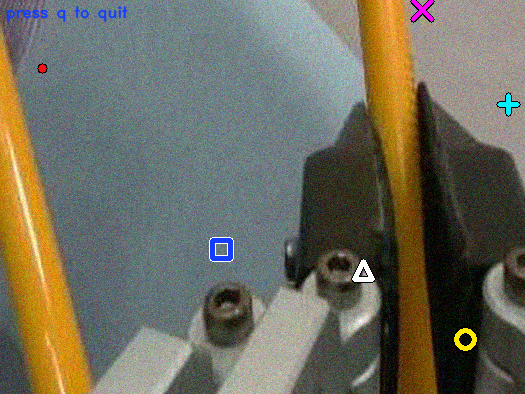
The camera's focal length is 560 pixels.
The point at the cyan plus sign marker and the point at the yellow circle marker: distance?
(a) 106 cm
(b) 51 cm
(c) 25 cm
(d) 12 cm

b

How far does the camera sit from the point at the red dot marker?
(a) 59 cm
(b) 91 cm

a

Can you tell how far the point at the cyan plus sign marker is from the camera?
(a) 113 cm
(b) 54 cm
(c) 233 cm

b

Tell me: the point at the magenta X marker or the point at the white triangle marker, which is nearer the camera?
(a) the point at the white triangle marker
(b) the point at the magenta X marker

a

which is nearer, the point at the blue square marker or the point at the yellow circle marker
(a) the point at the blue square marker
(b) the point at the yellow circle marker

b

